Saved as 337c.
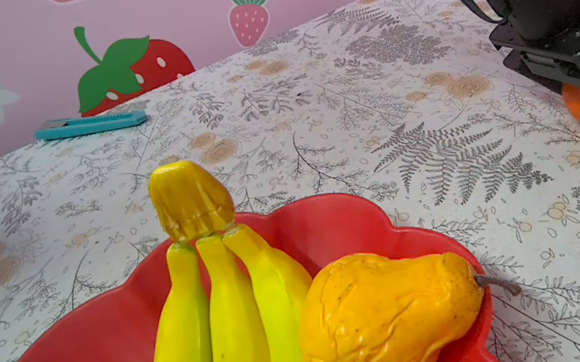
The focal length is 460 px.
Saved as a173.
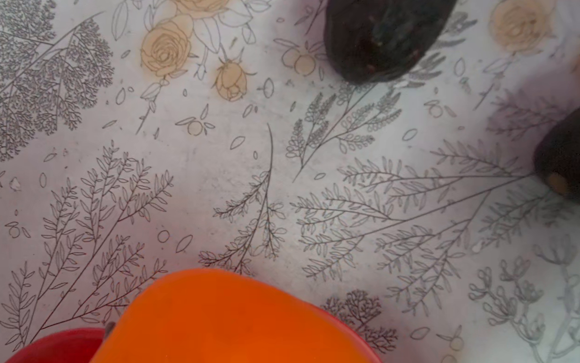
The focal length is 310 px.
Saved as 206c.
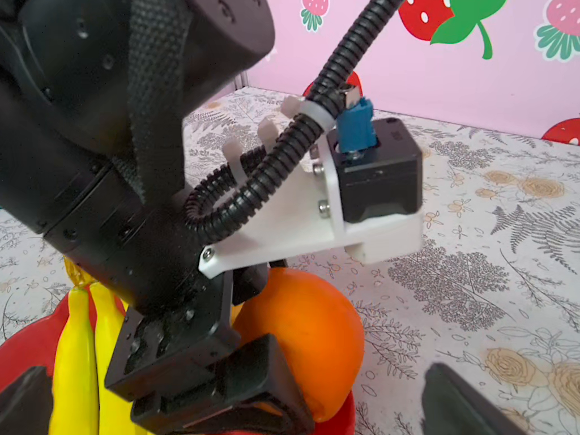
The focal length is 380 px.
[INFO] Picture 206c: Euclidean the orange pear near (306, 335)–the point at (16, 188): 12.0 centimetres
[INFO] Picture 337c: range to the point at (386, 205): 35.9 centimetres
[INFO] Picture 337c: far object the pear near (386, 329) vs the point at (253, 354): the point at (253, 354)
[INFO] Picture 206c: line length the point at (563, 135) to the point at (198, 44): 62.6 centimetres
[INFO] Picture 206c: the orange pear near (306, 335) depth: 16.3 centimetres
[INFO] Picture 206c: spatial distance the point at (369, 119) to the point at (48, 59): 10.1 centimetres
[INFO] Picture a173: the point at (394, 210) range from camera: 16.3 centimetres
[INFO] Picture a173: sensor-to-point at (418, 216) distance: 16.4 centimetres
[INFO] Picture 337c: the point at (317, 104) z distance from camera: 52.5 centimetres
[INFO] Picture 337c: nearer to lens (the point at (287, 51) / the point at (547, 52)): the point at (547, 52)
